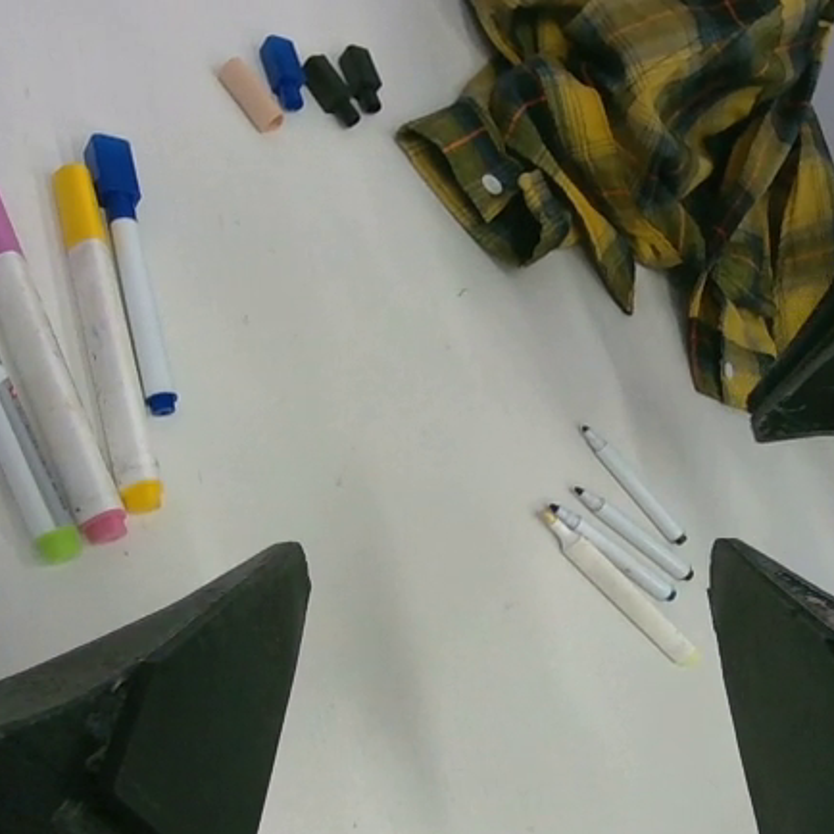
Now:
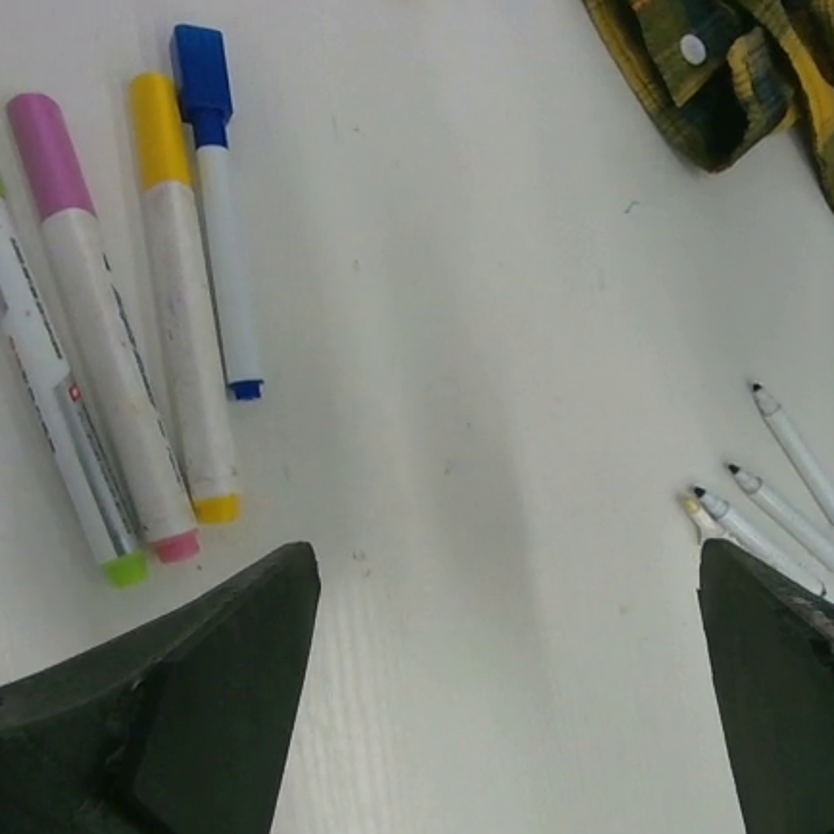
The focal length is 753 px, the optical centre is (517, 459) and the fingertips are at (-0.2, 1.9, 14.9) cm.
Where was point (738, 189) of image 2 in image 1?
[543, 285]
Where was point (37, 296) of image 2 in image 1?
out of view
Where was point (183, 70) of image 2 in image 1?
[98, 165]
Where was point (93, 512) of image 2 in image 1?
[30, 490]
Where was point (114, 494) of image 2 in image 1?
[49, 477]
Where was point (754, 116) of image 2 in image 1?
[545, 222]
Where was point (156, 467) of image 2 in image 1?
[88, 453]
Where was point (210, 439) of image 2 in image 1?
[134, 433]
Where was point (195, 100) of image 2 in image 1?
[109, 186]
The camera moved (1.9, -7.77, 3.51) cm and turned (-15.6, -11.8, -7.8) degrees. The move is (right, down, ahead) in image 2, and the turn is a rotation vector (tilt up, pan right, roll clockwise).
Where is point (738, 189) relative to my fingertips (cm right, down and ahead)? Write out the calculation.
Same point in image 1: (543, 285)
Lens distortion: small
With the camera's turn undone = (543, 285) rotated by (15.6, 11.8, 7.8) degrees = (757, 55)
Parallax in y = 55 - 189 = -134 px
Pixels from centre = 55 - 459 = -404 px
Depth = (focal length * move down - pixels from centre * move ahead) / parallax = (753 * (-7.77) - (-404) * 3.51) / (-134) = (-5850.81 - (-1418.04)) / (-134) = -4432.77 / (-134) = 33.1 cm
Right of the camera ≈ 9.8 cm
Down from the camera ≈ -12.0 cm
From the fingertips = (right, down, depth) - fingertips = (9.8, -12.0, 33.1) - (-0.2, 1.9, 14.9) = (10.0, -13.9, 18.2) cm
If I closed now, would that point be between the fingertips? no
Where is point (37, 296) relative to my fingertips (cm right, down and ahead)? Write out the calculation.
Same point in image 1: out of view, so can't triangulate
Depth by eye ≈ 18.0 cm
Right of the camera ≈ -11.6 cm
Down from the camera ≈ -4.0 cm
From the fingertips = (right, down, depth) - fingertips = (-11.6, -4.0, 18.0) - (-0.2, 1.9, 14.9) = (-11.4, -5.9, 3.1) cm
If I closed now, would that point be between the fingertips? no
